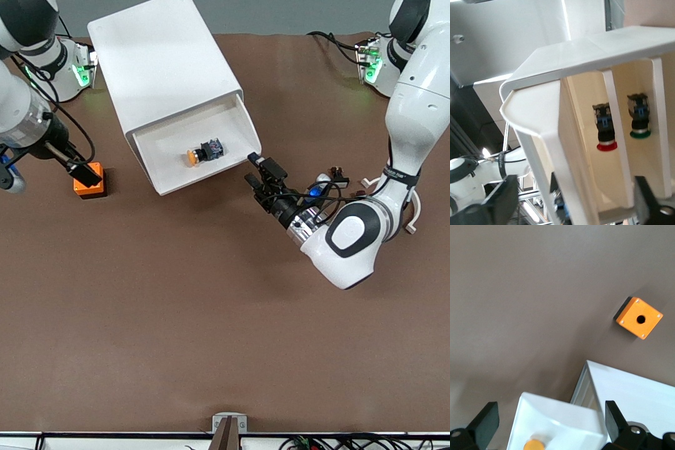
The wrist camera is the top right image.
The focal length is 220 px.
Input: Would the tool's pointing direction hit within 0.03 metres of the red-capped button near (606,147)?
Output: No
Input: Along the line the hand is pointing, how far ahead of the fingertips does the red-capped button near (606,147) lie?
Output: Roughly 0.210 metres
